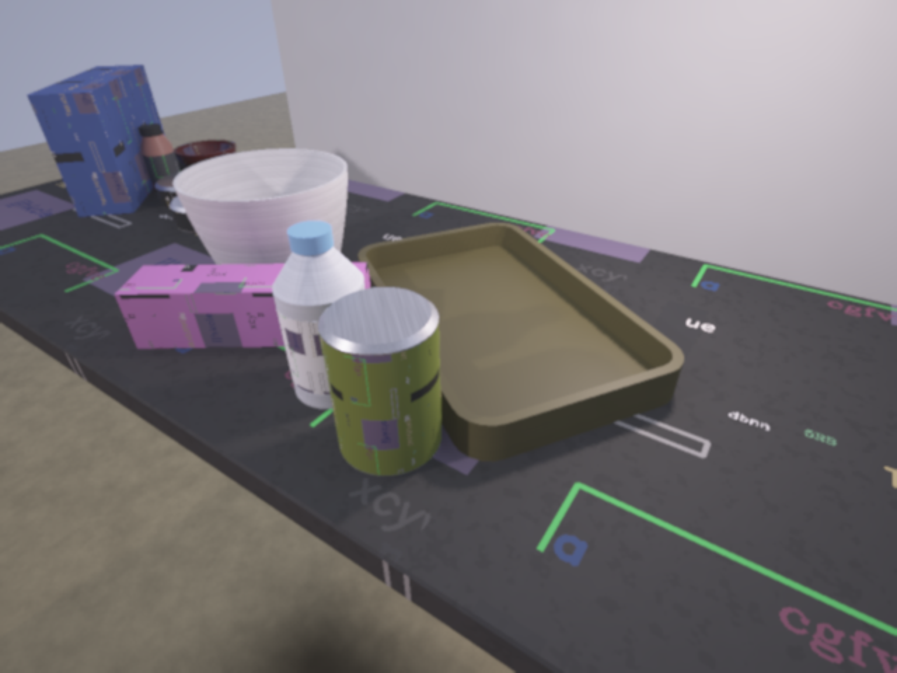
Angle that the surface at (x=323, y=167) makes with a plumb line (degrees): 8
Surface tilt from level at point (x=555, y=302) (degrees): 0
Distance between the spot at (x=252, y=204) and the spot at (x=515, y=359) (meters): 0.27
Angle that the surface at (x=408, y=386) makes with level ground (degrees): 90
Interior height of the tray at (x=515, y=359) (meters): 0.03
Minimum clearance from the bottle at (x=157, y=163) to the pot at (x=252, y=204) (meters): 0.29
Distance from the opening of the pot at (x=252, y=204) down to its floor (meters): 0.11
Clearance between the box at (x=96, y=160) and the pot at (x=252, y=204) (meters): 0.24
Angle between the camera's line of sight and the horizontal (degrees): 35
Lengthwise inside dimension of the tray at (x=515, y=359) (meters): 0.29
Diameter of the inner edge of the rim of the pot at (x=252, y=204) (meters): 0.17
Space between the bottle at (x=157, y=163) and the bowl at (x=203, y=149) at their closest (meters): 0.04
